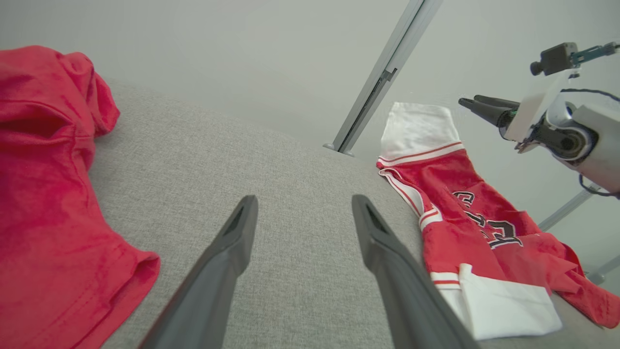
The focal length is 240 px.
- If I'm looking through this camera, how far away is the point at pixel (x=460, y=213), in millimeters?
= 321
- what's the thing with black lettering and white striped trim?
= a red and white garment, maybe a jersey
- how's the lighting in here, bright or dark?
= bright and fairly even
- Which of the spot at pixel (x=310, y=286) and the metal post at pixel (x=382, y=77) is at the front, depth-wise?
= spot at pixel (x=310, y=286)
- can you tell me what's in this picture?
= a gripper's two dark fingers reach over a grey fabric-like surface with red clothing on the left and a red and white garment on the right, with another robot arm at the upper right.
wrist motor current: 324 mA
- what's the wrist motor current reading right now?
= 324 mA
